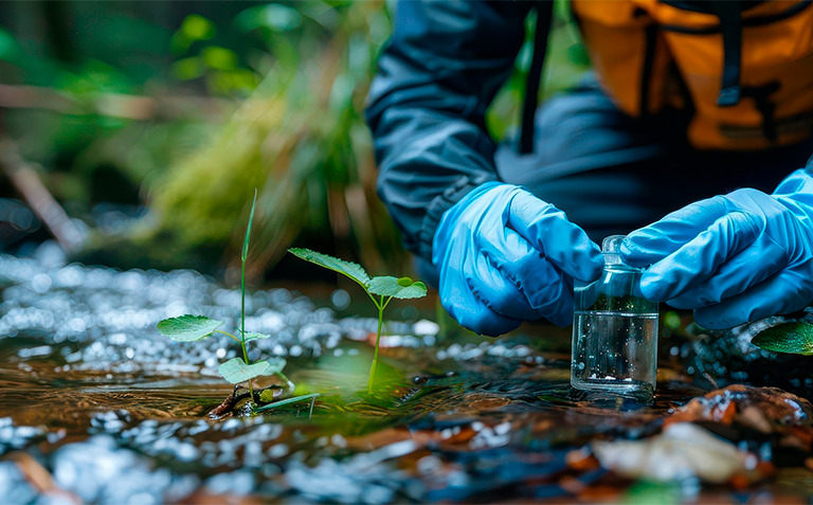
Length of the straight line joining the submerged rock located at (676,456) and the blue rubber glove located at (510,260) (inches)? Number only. 9.6
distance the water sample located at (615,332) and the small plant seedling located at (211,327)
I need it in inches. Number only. 11.6
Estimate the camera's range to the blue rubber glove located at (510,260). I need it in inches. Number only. 26.6
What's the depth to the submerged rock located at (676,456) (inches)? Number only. 18.4
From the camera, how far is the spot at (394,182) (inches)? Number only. 35.8
